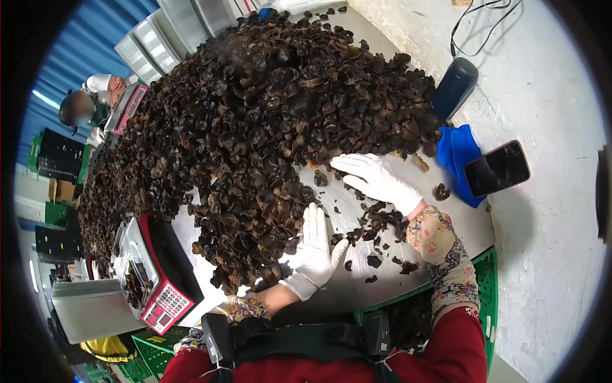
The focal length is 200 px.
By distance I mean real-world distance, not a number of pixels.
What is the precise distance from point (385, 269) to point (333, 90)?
0.381 m

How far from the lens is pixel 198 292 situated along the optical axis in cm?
41.0

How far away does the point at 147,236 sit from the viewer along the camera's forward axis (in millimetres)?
399

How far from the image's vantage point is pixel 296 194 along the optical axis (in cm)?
41.0

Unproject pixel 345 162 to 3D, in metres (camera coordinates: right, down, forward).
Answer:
(0.066, -0.064, 0.383)

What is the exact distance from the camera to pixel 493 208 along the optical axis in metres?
0.312

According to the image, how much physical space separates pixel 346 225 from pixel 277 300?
199mm

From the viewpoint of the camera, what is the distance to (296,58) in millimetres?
361

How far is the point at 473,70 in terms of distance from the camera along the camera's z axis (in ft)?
0.701

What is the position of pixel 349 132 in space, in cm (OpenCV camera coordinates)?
(7.9, -12.9, 39.0)

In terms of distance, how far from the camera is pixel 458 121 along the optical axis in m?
0.357

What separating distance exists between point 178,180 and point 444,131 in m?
0.690

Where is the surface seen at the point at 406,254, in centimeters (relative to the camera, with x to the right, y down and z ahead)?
(19.6, 12.4, 35.9)

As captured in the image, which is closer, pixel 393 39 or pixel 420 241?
pixel 420 241

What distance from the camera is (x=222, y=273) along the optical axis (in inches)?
15.44

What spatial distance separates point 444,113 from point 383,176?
0.251 metres

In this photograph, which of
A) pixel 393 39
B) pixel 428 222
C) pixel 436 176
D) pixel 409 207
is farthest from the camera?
pixel 393 39

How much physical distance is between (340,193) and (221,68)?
14.73 inches

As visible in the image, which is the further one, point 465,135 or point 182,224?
point 182,224

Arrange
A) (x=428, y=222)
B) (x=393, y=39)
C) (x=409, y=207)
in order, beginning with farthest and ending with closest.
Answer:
1. (x=393, y=39)
2. (x=409, y=207)
3. (x=428, y=222)

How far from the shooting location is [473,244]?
0.326 m

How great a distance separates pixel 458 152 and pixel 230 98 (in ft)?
1.660

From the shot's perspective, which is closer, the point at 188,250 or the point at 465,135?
the point at 465,135
